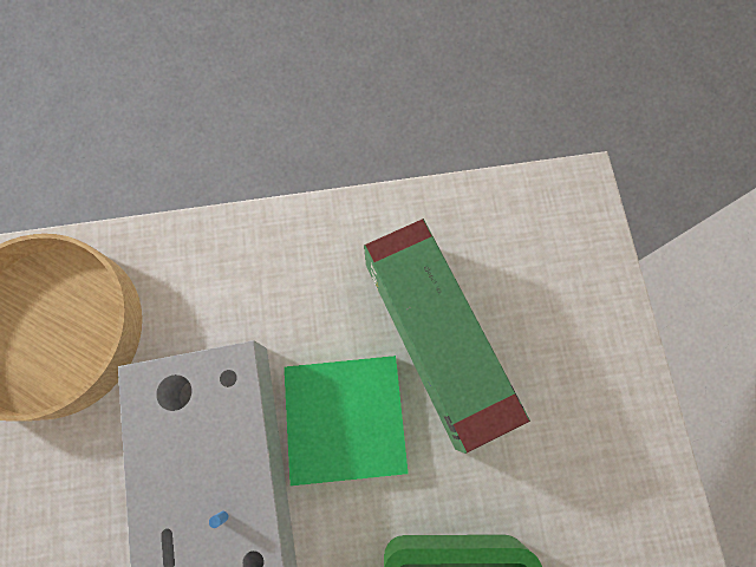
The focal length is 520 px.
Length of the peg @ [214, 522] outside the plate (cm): 1.4
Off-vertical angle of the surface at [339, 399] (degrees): 90
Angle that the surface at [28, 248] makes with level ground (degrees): 88
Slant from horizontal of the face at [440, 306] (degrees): 0
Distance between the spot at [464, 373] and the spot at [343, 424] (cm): 8.2
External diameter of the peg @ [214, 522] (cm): 0.6
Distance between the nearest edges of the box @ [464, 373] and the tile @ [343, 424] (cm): 0.9
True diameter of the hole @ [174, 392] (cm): 2.0
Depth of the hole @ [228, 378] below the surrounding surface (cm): 0.9
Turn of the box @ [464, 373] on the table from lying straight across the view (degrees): 65
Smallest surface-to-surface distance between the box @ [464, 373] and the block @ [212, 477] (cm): 8.1
